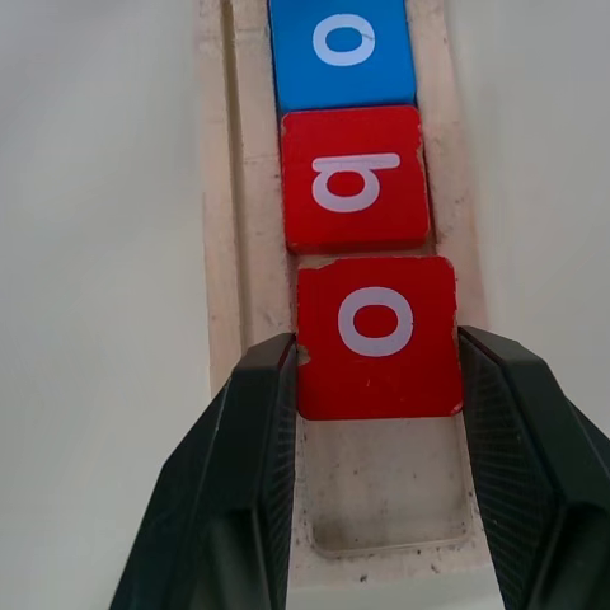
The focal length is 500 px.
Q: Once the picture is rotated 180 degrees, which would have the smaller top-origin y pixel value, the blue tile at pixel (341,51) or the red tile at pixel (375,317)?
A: the red tile
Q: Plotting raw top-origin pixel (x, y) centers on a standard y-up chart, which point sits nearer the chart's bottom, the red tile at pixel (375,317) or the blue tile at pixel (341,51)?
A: the blue tile
